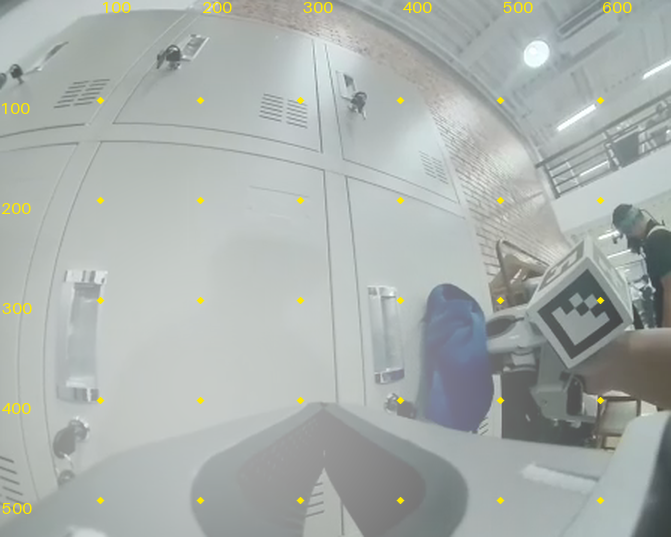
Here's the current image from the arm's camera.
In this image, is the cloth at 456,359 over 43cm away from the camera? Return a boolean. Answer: False
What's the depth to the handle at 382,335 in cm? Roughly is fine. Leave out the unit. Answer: 24
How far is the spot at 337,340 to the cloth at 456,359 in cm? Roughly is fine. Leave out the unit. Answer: 12
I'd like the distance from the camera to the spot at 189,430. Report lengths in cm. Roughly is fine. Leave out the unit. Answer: 13
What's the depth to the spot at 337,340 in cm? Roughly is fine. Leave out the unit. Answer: 21
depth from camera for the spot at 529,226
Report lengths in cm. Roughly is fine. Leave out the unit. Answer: 253
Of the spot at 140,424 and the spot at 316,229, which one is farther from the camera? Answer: spot at 316,229
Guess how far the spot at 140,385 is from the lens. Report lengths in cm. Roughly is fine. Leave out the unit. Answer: 12
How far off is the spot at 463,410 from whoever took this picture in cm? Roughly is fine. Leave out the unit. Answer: 19
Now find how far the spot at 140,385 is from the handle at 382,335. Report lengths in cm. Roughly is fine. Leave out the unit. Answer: 23
